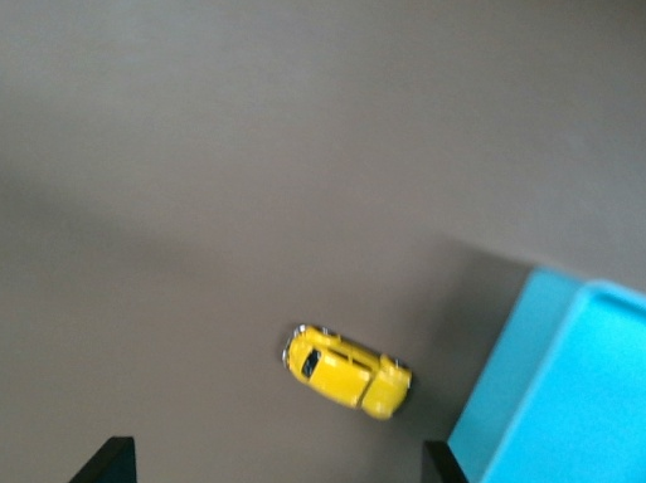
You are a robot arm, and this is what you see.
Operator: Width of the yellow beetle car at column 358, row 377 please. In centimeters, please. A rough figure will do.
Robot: 5 centimeters
